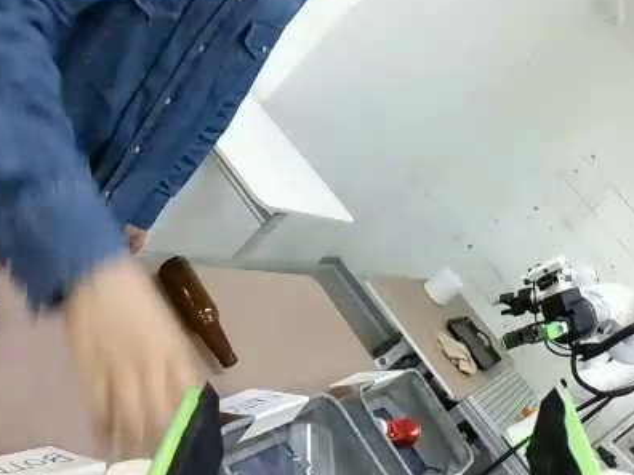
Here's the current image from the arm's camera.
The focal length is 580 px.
<question>Which has more distance from the camera: the spot at (593, 98) or the spot at (10, 405)?</question>
<answer>The spot at (593, 98)</answer>
<question>I want to know how far the spot at (609, 434) is from the camera.</question>
<answer>8.3 ft</answer>
<question>Work out whether the spot at (625, 53) or the spot at (319, 51) is the more distant one.</question>
<answer>The spot at (625, 53)</answer>
<question>Let me know whether the spot at (508, 259) is farther from the camera than 6 ft.</question>
<answer>Yep</answer>
<question>At what distance from the camera does the spot at (500, 357) appear?</question>
<answer>8.5 ft</answer>
<question>how far apart the spot at (500, 357) and the spot at (625, 53)</question>
<answer>7.0 ft</answer>
